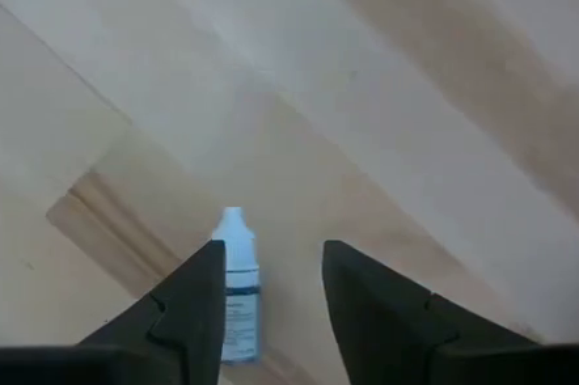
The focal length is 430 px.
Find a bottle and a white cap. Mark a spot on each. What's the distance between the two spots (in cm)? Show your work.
Bottle: at (240, 348), depth ≈ 13.0 cm
White cap: at (231, 231), depth ≈ 14.7 cm
Gap across the image ≈ 3.4 cm
Depth gap = 14.7 - 13.0 = 1.7 cm
Total distance = sqrt(gap across the image^2 + depth gap^2) = sqrt(3.4^2 + 1.7^2) = 3.8 cm
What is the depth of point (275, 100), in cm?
15.4
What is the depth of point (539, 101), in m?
0.16
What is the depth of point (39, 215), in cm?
14.3
